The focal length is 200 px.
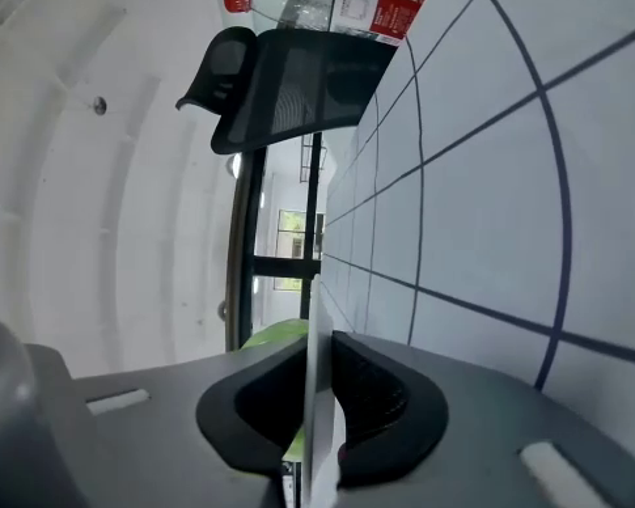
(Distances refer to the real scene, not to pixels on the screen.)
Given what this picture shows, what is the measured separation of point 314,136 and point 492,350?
2.422ft

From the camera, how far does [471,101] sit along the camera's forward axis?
0.177 feet

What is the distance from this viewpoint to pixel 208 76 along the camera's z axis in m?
0.384

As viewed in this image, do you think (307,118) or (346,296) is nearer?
(346,296)

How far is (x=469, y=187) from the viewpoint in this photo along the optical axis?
0.208 ft

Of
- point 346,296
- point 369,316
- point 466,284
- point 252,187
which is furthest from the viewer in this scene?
point 252,187

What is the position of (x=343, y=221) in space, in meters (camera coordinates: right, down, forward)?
(0.039, -0.047, 0.287)

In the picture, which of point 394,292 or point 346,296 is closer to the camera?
point 394,292

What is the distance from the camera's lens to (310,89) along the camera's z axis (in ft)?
1.223

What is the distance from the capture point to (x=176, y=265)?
3.831 meters

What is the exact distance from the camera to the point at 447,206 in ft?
0.253

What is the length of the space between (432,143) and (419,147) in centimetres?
1.3

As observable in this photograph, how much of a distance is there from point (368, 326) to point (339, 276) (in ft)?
0.431

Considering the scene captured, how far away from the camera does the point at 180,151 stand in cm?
335.8

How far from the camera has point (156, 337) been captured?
10.745 ft

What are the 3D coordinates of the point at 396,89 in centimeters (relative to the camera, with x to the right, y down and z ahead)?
(6.2, -13.0, 11.9)

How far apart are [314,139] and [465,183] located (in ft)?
2.246

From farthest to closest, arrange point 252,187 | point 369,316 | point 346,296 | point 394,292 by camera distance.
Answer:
point 252,187 → point 346,296 → point 369,316 → point 394,292

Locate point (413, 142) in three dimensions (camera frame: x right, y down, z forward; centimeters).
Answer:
(6.0, -6.9, 10.3)

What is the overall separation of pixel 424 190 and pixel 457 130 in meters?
0.035

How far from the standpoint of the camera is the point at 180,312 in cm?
399.3

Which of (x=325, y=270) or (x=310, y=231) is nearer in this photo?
(x=325, y=270)

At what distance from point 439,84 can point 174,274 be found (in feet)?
16.169
